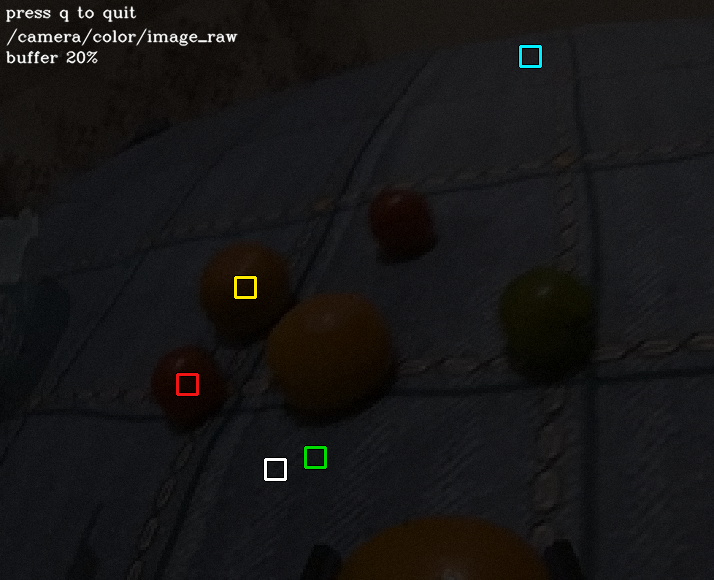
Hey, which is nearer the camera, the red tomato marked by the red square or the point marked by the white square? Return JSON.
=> {"estimate": "point marked by the white square"}
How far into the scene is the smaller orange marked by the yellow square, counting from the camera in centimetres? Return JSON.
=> {"estimate_cm": 23.6}
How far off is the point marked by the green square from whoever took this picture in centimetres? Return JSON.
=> {"estimate_cm": 18.0}
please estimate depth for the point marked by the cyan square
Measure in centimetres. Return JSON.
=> {"estimate_cm": 42.8}
